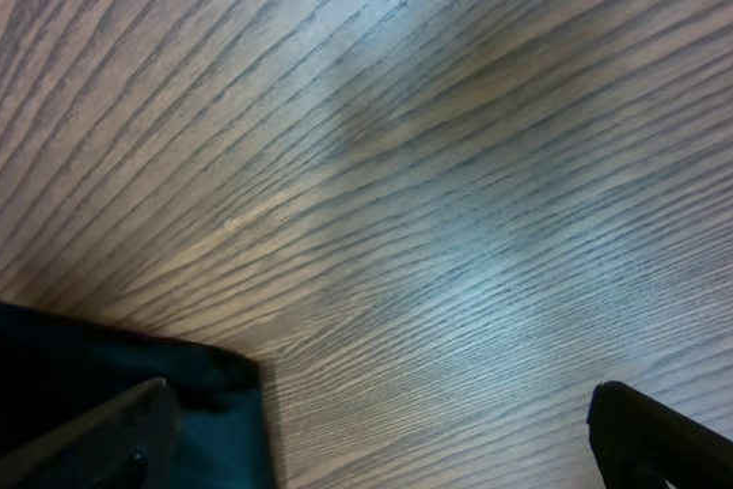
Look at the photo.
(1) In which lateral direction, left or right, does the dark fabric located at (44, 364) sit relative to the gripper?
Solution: left
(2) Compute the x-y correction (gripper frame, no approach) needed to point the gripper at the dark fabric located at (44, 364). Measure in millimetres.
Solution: left by 208, then down by 107
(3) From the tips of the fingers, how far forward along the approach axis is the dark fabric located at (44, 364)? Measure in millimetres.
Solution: 138
